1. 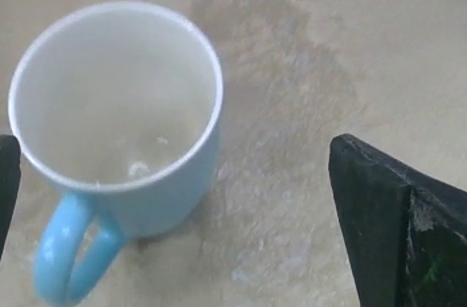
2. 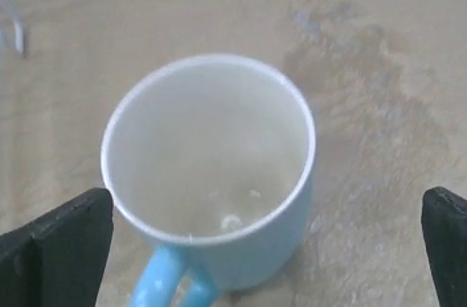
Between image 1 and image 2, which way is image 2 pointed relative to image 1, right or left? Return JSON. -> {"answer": "left"}
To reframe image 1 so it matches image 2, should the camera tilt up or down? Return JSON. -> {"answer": "up"}
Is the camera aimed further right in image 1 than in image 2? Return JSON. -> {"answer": "yes"}
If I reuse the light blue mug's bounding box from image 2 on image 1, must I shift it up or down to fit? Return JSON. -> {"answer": "up"}
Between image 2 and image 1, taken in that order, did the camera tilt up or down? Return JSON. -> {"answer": "down"}
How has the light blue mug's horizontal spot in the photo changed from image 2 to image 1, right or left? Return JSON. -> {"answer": "left"}
